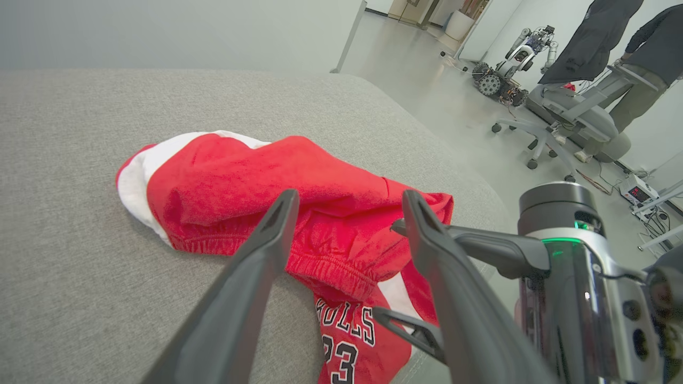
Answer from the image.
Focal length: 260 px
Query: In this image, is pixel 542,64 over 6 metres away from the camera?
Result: no
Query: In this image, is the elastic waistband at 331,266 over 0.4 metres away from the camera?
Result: no
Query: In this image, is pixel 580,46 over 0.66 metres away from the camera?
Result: yes
